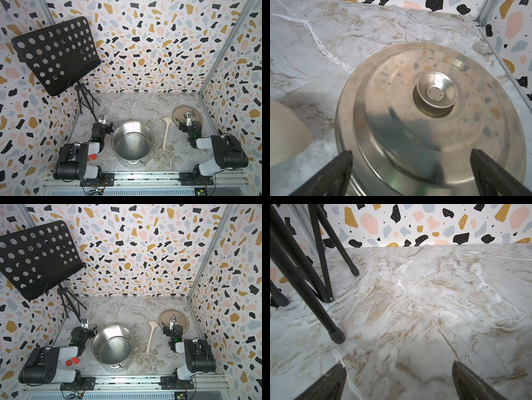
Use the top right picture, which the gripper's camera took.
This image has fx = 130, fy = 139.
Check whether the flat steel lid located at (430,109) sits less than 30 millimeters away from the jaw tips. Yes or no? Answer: No
